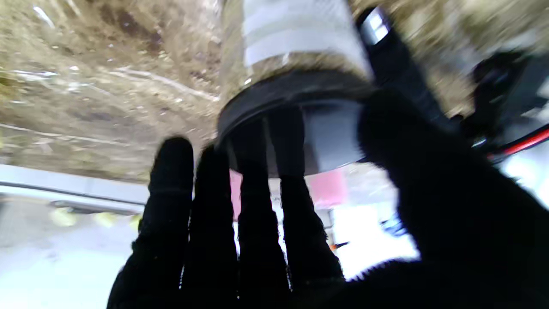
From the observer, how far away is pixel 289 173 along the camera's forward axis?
12.4cm

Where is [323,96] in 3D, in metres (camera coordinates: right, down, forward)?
(0.020, -0.020, 0.082)

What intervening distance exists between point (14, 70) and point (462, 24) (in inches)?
13.72

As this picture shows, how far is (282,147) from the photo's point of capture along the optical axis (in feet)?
0.34

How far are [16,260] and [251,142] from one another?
1.946 ft

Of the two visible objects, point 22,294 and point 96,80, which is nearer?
point 96,80

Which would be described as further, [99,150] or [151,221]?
[99,150]

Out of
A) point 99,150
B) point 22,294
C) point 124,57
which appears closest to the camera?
point 124,57

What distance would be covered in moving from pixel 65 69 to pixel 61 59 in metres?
0.01

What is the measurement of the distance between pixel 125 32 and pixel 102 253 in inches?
21.57

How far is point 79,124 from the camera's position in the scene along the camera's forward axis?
10.75 inches

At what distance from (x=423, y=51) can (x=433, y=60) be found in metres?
0.02

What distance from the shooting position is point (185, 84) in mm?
213

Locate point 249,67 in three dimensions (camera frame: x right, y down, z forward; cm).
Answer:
(-0.7, -3.6, 9.8)

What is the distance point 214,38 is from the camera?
167 mm

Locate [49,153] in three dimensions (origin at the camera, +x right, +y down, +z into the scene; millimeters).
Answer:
(-331, 0, 352)

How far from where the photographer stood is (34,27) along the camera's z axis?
15.4 centimetres

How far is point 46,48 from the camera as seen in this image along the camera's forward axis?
0.17m

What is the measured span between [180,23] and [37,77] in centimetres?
14.8

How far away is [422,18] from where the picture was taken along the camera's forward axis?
159 millimetres

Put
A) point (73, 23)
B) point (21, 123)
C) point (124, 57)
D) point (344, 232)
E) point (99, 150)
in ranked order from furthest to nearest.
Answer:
point (344, 232) → point (99, 150) → point (21, 123) → point (124, 57) → point (73, 23)

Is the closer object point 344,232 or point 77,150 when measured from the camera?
point 77,150

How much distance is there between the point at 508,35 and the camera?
172 mm
